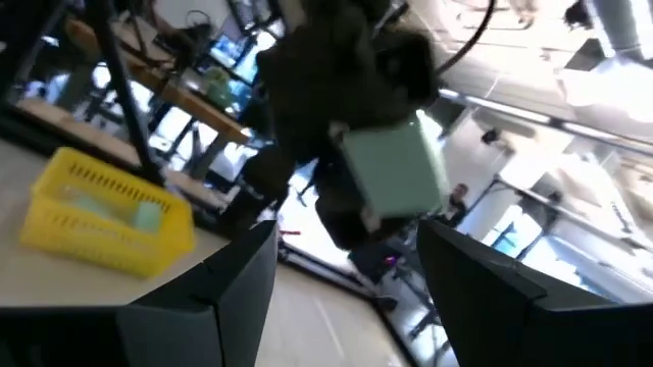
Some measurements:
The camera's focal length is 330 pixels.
How far do you reckon point [475, 206] is from the block at [394, 169]? Answer in a sentence.
The estimated distance from the block at [394, 169] to point [475, 206] is 4.70 meters.
what's the real distance point [542, 145] to point [76, 122]
Answer in a sentence.
Measured point to point, point [542, 145] and point [76, 122] are 5.05 meters apart.
I want to know how far point [410, 203] is from the camera. Answer in a sentence.
From the look of it, point [410, 203] is 0.13 meters from the camera.
I'd like the distance from the camera to the block at [394, 169]. Answer in a sentence.
The scene depth at the block at [394, 169] is 0.13 meters.
How far is point [536, 169] away from point [545, 65]? Answer in a sentence.
The estimated distance from point [545, 65] to point [536, 169] is 1.63 meters.
Guess how far point [76, 122] is from the lens. Answer in a sentence.
Seen from the camera, point [76, 122] lies at a depth of 0.54 meters.
What's the range from the camera to point [590, 186]? Answer in a sentence.
Point [590, 186] sits 4.16 meters from the camera.
Tell me the distance from the viewpoint to point [536, 169]. Answer in a sentence.
The photo places point [536, 169] at a depth of 4.39 meters.
